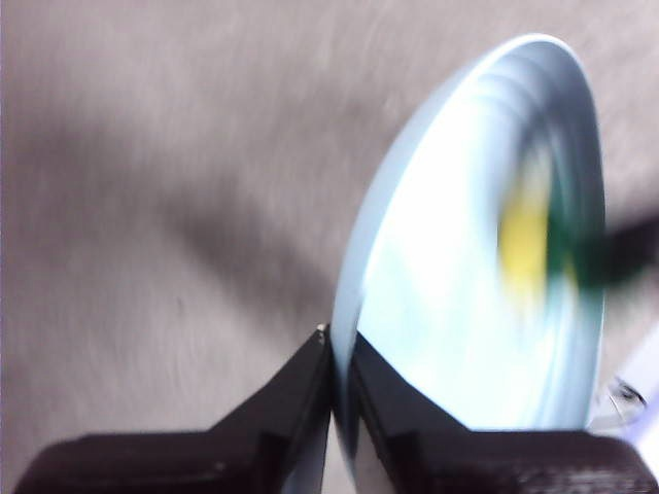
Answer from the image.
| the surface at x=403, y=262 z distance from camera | 150 millimetres |
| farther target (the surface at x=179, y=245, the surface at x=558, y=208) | The surface at x=179, y=245 |
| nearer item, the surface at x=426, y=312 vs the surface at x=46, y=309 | The surface at x=426, y=312 |
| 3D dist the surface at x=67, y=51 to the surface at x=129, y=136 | 65 millimetres |
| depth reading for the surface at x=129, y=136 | 292 millimetres |
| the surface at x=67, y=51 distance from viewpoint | 292 millimetres |
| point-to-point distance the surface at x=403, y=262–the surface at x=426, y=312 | 22 millimetres |
